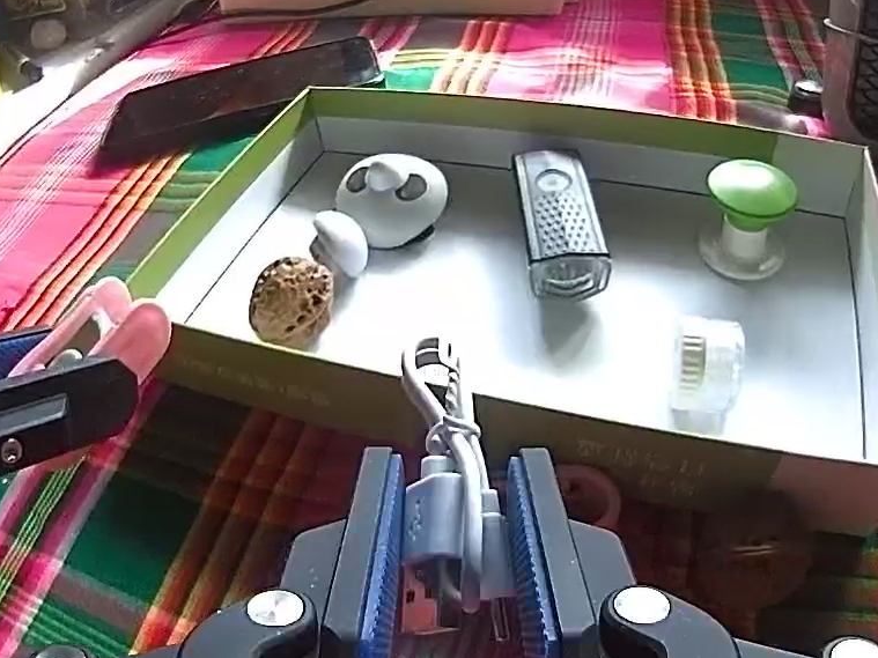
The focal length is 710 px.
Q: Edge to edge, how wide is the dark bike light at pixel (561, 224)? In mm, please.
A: 25 mm
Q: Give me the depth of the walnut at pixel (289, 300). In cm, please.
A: 22.0 cm
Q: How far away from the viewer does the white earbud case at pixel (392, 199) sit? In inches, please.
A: 10.5 in
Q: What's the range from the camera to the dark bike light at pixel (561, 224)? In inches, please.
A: 9.3 in
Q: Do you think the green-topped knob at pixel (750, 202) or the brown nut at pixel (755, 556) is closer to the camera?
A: The brown nut
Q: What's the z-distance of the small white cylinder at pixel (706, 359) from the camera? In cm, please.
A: 18.6 cm
